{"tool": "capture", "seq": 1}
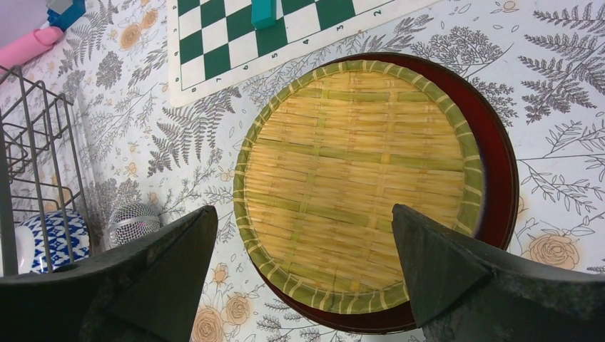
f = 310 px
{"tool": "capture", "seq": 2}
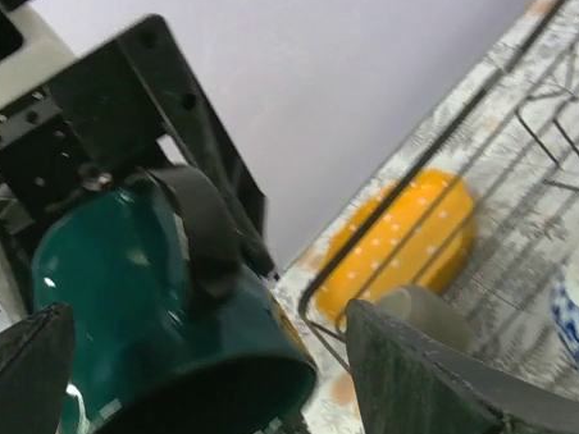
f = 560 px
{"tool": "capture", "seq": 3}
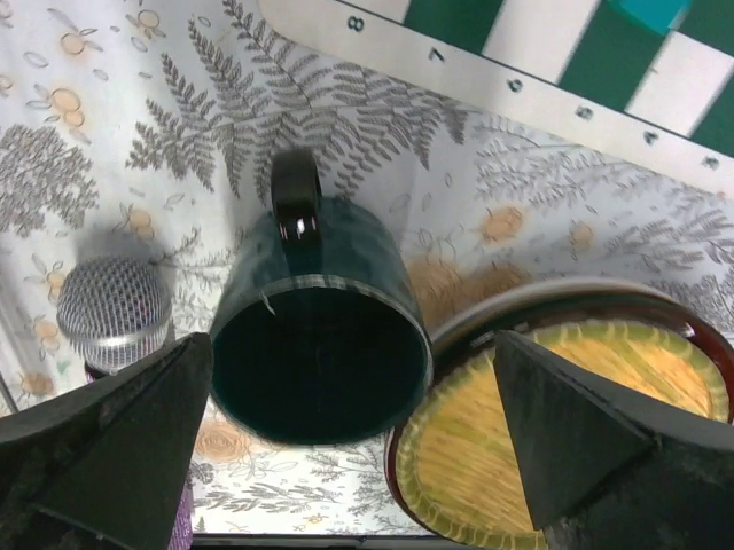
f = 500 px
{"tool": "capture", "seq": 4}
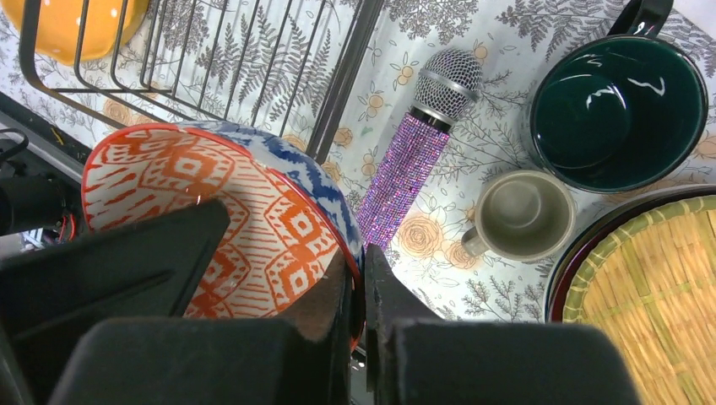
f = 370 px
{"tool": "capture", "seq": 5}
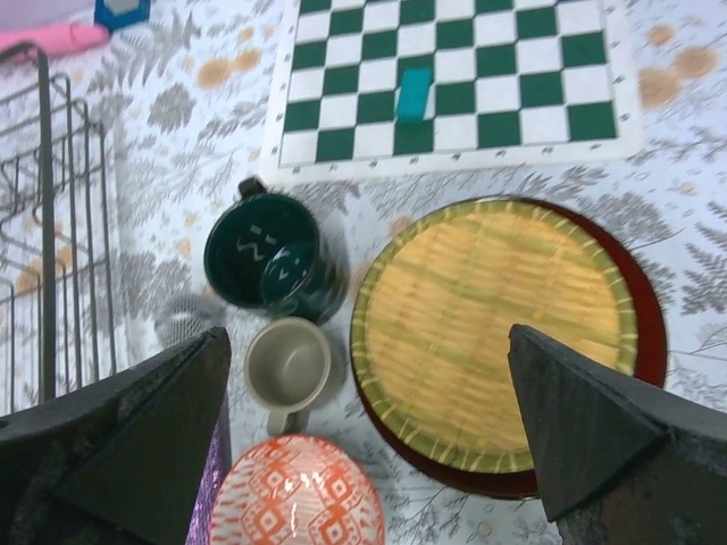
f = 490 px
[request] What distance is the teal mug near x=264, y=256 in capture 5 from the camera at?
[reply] 41.6 cm
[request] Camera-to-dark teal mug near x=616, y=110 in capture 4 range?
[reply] 27.3 cm
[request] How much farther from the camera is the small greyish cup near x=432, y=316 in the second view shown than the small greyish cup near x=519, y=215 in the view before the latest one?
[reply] 10.4 cm
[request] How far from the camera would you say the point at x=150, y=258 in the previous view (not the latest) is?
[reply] 13.9 cm
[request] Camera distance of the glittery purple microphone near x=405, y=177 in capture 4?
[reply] 29.1 cm
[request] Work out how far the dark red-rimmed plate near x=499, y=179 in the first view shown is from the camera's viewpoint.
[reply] 18.8 cm
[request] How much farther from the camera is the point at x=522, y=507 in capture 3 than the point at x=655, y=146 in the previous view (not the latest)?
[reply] 8.5 cm
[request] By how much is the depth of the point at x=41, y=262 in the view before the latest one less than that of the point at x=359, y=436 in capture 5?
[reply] 25.5 cm
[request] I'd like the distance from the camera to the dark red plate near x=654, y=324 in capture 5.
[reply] 29.7 cm
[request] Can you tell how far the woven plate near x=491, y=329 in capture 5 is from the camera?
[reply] 32.9 cm
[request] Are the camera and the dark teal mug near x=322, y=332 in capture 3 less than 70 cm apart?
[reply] Yes
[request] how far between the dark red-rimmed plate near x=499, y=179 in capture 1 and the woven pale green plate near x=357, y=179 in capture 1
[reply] 9.0 cm
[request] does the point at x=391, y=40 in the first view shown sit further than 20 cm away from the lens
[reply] Yes
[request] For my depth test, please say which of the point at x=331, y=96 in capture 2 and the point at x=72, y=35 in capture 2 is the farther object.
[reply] The point at x=331, y=96 in capture 2
